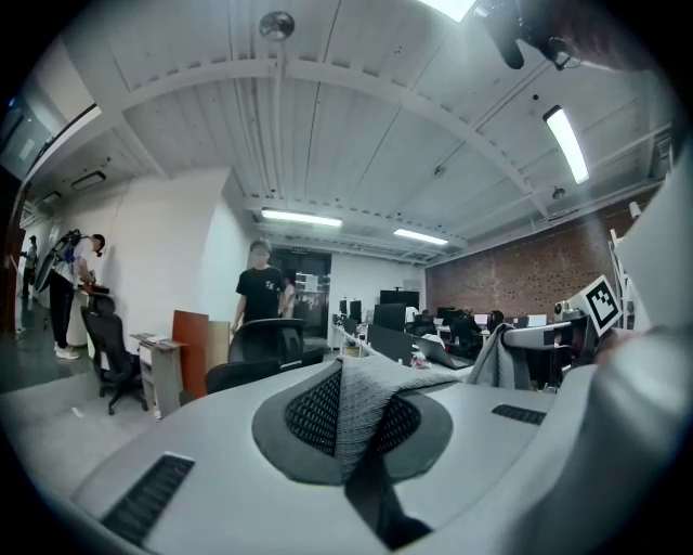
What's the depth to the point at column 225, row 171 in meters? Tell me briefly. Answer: It's roughly 1.67 metres from the lens.
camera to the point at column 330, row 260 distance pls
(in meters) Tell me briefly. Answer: Roughly 4.69 metres.
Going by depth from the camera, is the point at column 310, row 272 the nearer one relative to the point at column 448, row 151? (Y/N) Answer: N.
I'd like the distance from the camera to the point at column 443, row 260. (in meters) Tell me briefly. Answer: Looks like 4.35 metres.
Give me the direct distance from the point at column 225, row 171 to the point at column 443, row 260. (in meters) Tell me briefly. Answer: Around 5.29 metres, point to point.
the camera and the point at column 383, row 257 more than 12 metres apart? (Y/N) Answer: N.
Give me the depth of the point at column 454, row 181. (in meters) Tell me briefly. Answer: Close to 1.88 metres.
